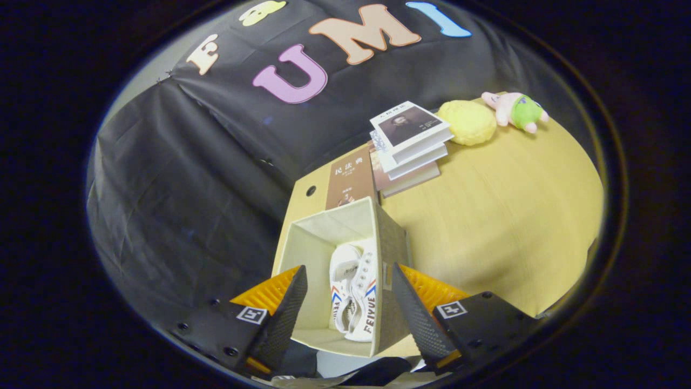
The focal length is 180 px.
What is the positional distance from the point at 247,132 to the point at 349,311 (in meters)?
0.984

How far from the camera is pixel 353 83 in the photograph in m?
0.576

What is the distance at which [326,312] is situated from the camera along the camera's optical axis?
0.328 metres

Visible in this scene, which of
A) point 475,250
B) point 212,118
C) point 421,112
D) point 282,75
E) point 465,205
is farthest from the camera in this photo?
point 212,118

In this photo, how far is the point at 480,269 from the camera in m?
0.233

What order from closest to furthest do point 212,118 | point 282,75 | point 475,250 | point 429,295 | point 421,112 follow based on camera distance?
point 429,295 → point 475,250 → point 421,112 → point 282,75 → point 212,118

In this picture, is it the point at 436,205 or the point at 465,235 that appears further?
the point at 436,205

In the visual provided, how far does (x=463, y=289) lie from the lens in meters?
0.232

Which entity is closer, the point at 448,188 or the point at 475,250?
the point at 475,250

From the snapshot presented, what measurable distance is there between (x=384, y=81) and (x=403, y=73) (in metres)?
0.095

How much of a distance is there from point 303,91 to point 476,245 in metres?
0.864

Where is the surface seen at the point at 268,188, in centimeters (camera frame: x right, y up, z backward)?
(-44.4, 7.9, -89.7)

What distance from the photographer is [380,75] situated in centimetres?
52.9

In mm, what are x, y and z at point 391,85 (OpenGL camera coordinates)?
(174, 546, -564)

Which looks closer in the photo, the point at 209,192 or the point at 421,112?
the point at 421,112

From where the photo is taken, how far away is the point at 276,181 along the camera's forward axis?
94.0 cm

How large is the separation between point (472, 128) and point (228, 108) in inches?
40.88

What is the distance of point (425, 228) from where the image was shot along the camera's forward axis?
357 millimetres

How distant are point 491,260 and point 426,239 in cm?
15.2

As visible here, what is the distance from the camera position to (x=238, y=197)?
785 millimetres

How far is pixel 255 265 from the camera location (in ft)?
2.480

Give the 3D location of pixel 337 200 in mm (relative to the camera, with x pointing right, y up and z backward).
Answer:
(-34, 2, -522)

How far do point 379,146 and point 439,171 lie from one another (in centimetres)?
19.4
